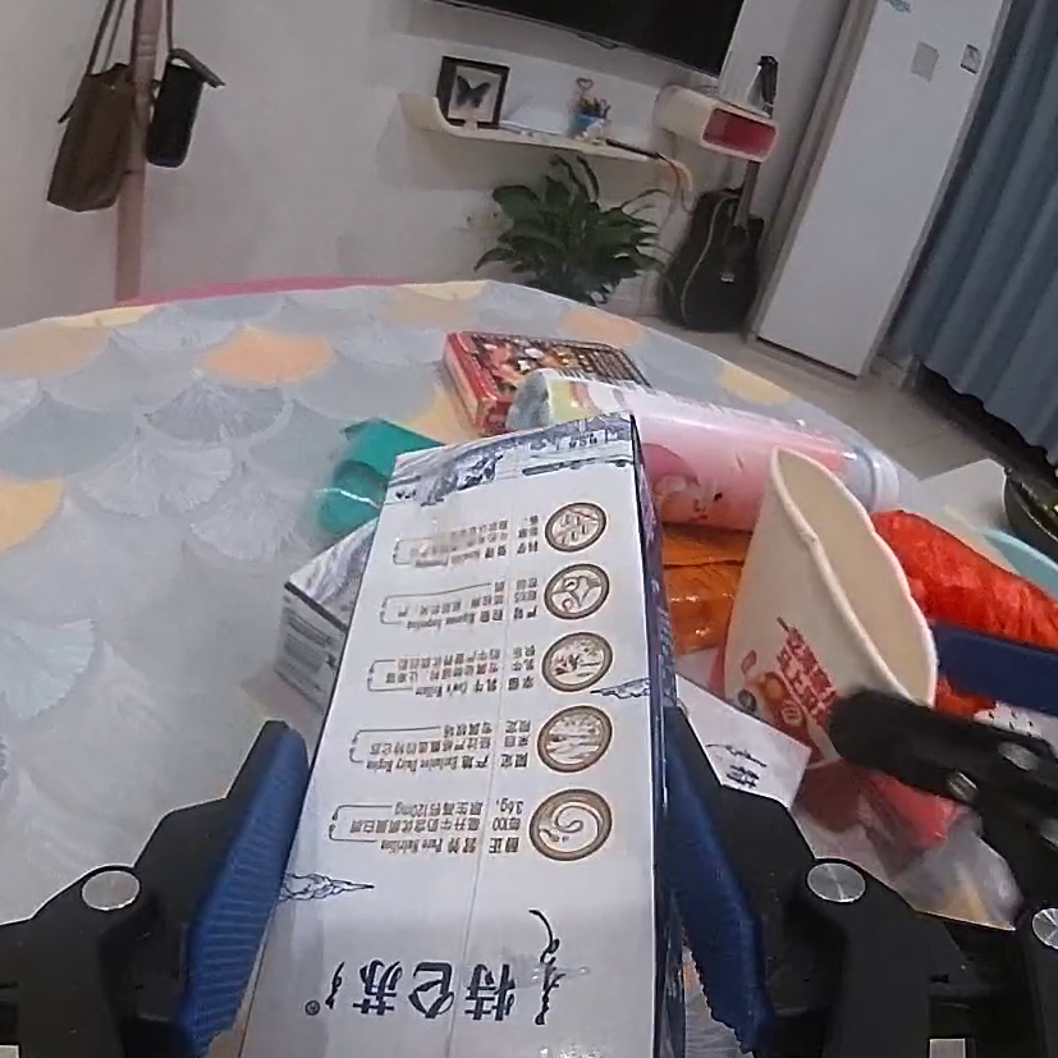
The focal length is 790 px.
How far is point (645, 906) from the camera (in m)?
0.082
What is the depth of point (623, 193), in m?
2.181
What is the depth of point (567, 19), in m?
1.648
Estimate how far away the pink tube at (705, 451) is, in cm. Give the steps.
Physical size ≈ 4.4 cm
Opposite edges: (688, 523), (716, 406)
Apparent size = √((716 − 688)² + (523 − 406)²) = 120 px
Distance from the camera = focal length × physical size / apparent size = 790 × 4.4 / 120 = 29.0 cm
